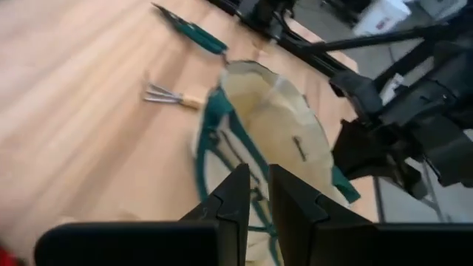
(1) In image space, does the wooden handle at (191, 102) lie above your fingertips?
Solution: Yes.
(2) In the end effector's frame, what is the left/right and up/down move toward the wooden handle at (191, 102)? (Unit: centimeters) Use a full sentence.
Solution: The alignment correction needed for the wooden handle at (191, 102) in the end effector's frame is 8.7cm left and 2.6cm down.
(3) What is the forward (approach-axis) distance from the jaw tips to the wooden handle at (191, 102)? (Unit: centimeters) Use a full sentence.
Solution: Ignoring sideways offset, the wooden handle at (191, 102) is ahead of the fingertips along the gripper's pointing direction by 28.2cm.
